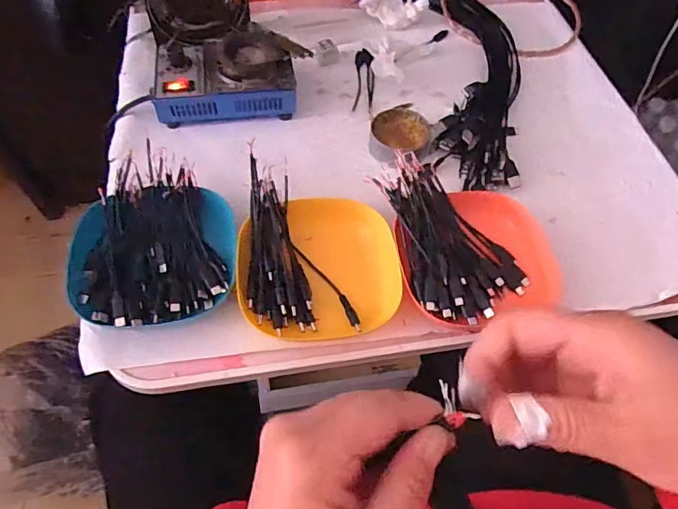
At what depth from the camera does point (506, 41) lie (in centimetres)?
64.8

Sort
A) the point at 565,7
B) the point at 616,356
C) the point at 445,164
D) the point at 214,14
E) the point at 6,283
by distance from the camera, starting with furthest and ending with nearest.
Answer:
the point at 6,283 > the point at 565,7 > the point at 214,14 > the point at 445,164 > the point at 616,356

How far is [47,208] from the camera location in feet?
3.566

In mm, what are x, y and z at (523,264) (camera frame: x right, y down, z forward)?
(172, 9, 470)

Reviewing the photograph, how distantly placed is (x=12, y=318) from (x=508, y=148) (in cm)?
100.1

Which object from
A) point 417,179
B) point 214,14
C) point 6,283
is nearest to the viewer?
point 417,179

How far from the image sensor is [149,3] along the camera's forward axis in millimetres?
582

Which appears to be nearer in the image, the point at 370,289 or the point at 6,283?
the point at 370,289

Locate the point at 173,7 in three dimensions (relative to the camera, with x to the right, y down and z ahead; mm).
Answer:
(-193, -288, 586)

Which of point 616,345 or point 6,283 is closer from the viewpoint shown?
point 616,345

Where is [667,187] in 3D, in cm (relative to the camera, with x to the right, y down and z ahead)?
(34.9, -7.1, 53.6)

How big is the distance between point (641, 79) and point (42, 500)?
4.217 ft

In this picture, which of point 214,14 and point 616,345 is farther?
point 214,14

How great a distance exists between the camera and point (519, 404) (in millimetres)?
208

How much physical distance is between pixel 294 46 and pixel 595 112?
1.206 feet

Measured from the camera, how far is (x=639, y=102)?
3.184ft

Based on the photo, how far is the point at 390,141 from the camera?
545 millimetres

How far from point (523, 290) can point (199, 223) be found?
30.1 cm

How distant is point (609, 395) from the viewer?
0.702 feet

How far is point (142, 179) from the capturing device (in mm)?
470

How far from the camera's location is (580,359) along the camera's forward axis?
219 mm

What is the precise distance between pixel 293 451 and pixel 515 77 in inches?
22.05

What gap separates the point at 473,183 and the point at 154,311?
1.097ft
